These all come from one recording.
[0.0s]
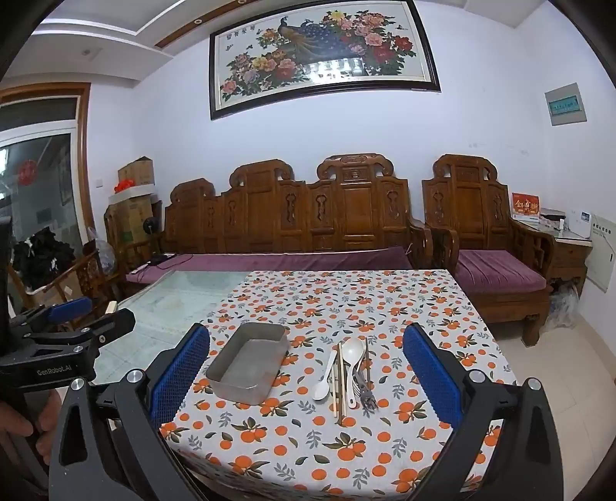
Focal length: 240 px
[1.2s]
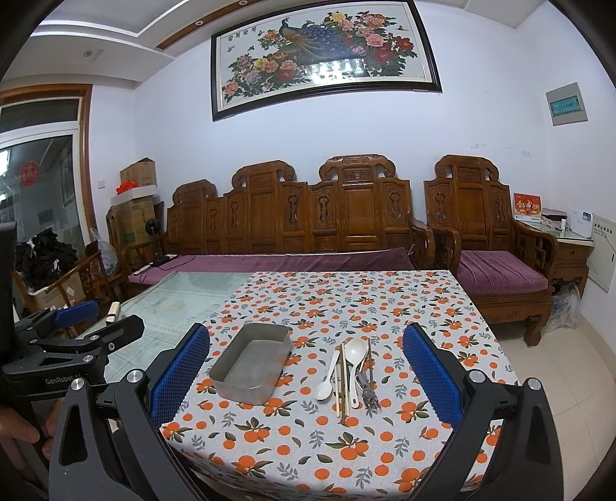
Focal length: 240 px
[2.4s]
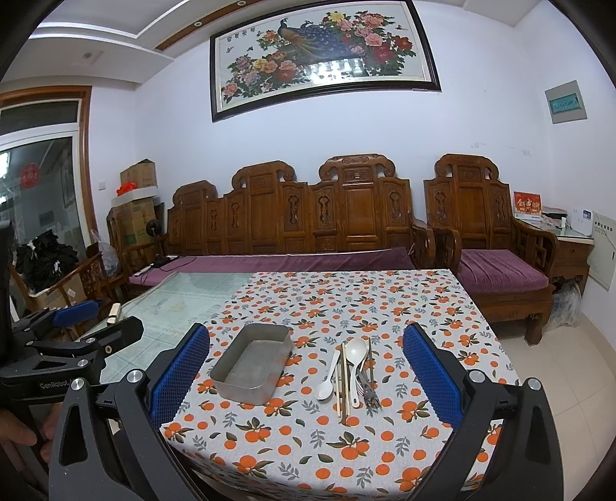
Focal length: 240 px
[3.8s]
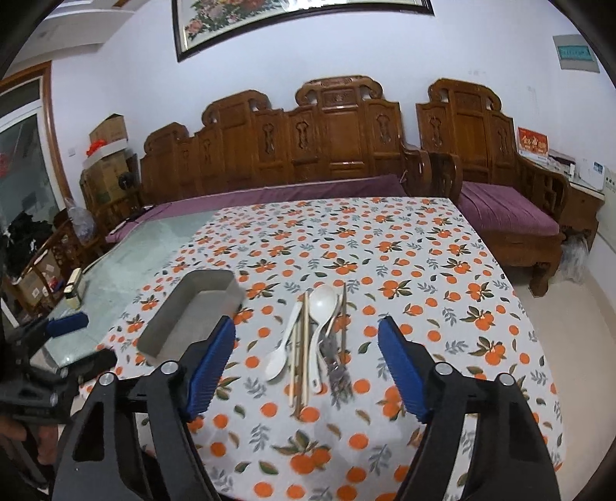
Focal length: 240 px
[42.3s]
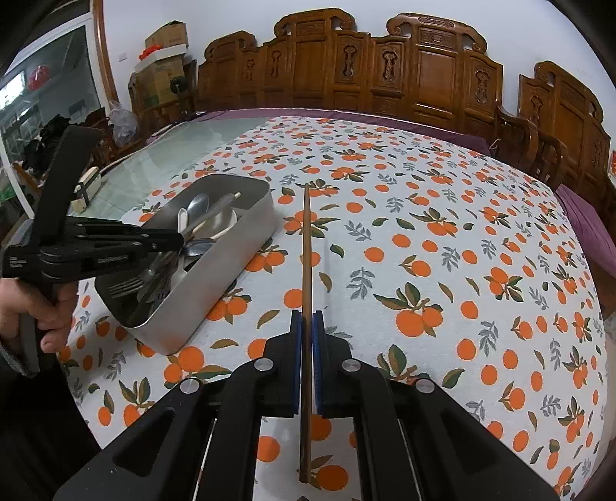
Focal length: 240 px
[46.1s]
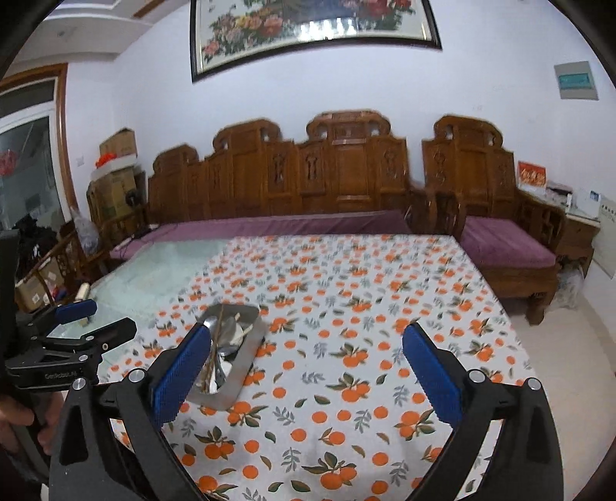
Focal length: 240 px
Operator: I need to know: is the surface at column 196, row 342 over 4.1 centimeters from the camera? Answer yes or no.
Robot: yes
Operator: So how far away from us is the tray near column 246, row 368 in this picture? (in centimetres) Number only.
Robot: 35.9
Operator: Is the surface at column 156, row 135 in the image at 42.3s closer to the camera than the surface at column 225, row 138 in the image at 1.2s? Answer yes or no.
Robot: yes
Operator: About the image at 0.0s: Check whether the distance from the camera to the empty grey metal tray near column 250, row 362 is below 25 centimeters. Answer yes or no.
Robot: no
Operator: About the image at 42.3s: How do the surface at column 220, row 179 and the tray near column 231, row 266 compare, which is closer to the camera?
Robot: tray near column 231, row 266
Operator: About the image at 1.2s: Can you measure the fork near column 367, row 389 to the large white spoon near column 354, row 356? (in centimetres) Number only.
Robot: 10.0
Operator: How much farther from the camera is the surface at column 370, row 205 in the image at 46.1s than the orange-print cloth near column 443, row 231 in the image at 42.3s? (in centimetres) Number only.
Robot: 110.2
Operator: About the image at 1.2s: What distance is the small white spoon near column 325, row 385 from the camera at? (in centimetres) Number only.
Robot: 41.9
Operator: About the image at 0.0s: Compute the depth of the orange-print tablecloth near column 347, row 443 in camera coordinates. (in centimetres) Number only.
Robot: 28.9
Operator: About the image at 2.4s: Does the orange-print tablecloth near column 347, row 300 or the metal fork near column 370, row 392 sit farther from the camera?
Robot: orange-print tablecloth
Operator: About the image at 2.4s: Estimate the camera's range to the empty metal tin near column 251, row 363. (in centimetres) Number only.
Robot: 50.1
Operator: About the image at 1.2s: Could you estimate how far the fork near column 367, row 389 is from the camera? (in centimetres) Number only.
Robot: 37.9
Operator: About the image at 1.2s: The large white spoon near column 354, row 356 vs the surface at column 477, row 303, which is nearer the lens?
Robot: large white spoon near column 354, row 356
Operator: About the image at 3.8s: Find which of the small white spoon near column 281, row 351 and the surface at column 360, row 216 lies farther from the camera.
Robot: surface at column 360, row 216
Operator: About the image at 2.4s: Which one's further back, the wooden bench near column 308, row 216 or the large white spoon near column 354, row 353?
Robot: wooden bench
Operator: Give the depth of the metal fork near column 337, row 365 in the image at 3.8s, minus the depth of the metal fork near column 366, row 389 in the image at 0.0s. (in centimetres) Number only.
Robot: -9.0
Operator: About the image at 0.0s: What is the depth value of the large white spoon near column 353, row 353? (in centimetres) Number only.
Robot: 47.5
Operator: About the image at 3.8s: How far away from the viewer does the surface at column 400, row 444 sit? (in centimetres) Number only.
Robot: 18.6
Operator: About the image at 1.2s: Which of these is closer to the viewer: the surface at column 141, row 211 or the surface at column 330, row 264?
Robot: surface at column 330, row 264
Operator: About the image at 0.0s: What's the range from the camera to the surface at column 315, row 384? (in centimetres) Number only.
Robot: 42.7
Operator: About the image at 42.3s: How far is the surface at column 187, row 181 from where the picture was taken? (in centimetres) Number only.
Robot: 39.9
